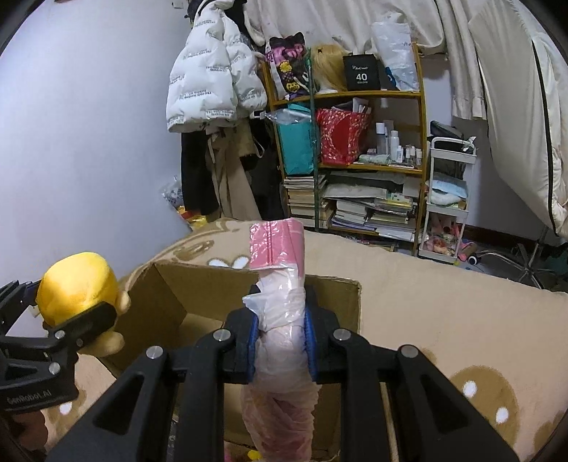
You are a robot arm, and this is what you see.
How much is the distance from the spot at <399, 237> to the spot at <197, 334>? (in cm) approx 95.4 centimeters
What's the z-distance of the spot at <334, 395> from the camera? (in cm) Estimated at 18.8 centimeters.
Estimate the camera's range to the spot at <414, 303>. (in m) Somewhere near 0.278 meters.
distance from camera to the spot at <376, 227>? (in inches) The depth is 40.2 inches.
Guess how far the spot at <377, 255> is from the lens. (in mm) Roughly 390 millimeters from the viewpoint.
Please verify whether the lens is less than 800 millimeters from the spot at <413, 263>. Yes
